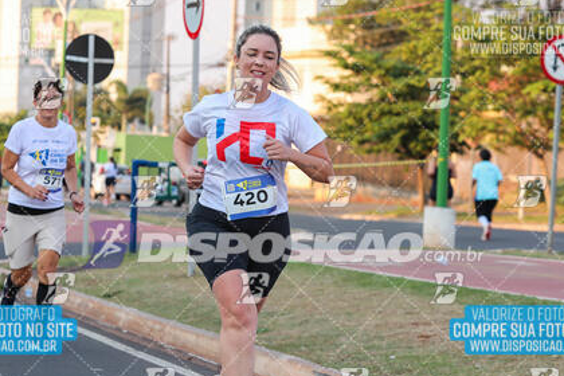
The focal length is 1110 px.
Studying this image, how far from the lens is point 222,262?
17.6 ft

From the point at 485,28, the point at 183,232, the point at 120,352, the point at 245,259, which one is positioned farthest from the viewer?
the point at 485,28

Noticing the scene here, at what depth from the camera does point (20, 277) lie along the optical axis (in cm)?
873

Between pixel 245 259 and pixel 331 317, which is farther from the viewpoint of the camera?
pixel 331 317

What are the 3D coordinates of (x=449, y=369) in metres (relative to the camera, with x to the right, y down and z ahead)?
(1.07, 1.16, 7.10)

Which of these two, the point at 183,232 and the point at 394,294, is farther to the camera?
the point at 183,232

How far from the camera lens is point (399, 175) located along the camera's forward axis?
4147 cm

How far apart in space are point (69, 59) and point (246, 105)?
9.32 metres

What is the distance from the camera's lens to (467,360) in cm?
741

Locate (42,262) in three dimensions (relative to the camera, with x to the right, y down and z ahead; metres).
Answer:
(-1.83, 0.57, 8.48)

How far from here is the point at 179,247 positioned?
15.9m

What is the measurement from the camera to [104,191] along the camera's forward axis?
133ft

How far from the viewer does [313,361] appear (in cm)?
753

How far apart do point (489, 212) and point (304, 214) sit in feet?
48.6

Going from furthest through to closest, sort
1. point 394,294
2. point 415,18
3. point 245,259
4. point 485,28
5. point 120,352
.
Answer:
1. point 415,18
2. point 485,28
3. point 394,294
4. point 120,352
5. point 245,259

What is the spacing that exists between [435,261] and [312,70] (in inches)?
1675

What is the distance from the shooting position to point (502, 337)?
796cm

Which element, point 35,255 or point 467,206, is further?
point 467,206

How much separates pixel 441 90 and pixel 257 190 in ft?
41.3

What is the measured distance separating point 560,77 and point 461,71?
773 inches

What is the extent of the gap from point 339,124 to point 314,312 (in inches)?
1123

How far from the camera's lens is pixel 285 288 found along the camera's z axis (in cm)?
1143

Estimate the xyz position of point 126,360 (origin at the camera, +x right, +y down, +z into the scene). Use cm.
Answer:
(-111, 123, 792)
